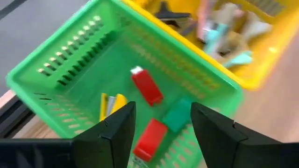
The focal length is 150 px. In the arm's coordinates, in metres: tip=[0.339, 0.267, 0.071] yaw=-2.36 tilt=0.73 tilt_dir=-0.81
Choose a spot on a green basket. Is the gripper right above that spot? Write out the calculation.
Green basket: pixel (70, 66)
Going straight down, the gripper lands at: (160, 120)
Gap right in the image ≈ -0.091 m
Gap up in the image ≈ 0.052 m
Image right, in the arm's axes = (cos(yaw), sin(yaw)) = (cos(-2.36), sin(-2.36)) = (-0.710, -0.704)
Image up, in the arm's axes = (-sin(yaw), cos(yaw)) = (0.704, -0.710)
Move = gap right × image right + gap up × image up = -0.091 × (-0.710, -0.704) + 0.052 × (0.704, -0.710) = (0.101, 0.027) m
New position = tip + move = (0.339, 0.267) + (0.101, 0.027) = (0.440, 0.294) m
Length of the move = √(0.101² + 0.027²) = 0.105 m
Lined up (within 0.02 m)? 0.105 ≥ 0.02, so no
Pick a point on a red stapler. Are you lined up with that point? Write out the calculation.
Red stapler: pixel (145, 87)
Going straight down, the gripper lands at: (160, 120)
Gap right in the image ≈ -0.014 m
Gap up in the image ≈ 0.032 m
Image right, in the arm's axes = (cos(yaw), sin(yaw)) = (cos(-2.36), sin(-2.36)) = (-0.710, -0.704)
Image up, in the arm's axes = (-sin(yaw), cos(yaw)) = (0.704, -0.710)
Move = gap right × image right + gap up × image up = -0.014 × (-0.710, -0.704) + 0.032 × (0.704, -0.710) = (0.032, -0.013) m
New position = tip + move = (0.339, 0.267) + (0.032, -0.013) = (0.371, 0.254) m
Length of the move = √(0.032² + (-0.013)²) = 0.035 m
Lined up (within 0.02 m)? 0.035 ≥ 0.02, so no
